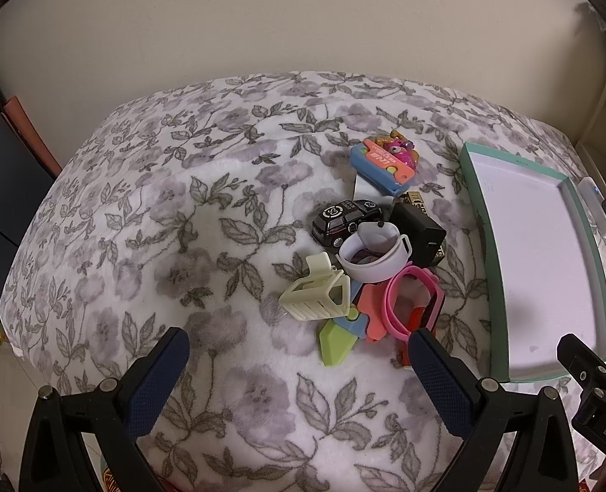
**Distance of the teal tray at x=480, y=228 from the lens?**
23.7 cm.

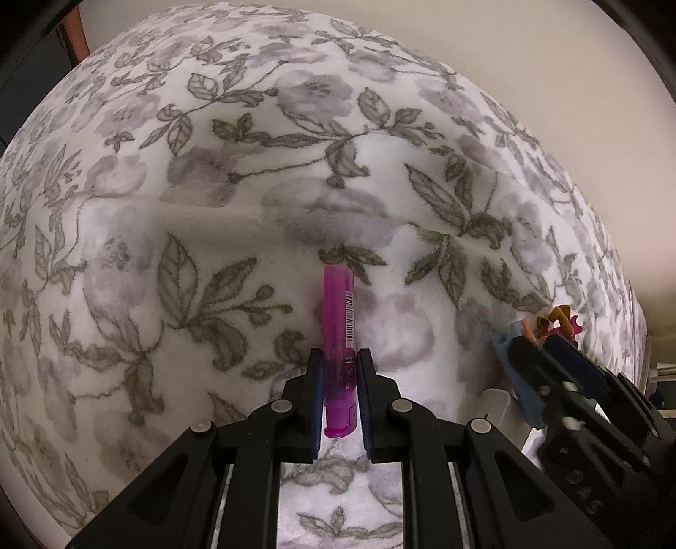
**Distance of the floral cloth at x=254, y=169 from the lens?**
13.9 cm.

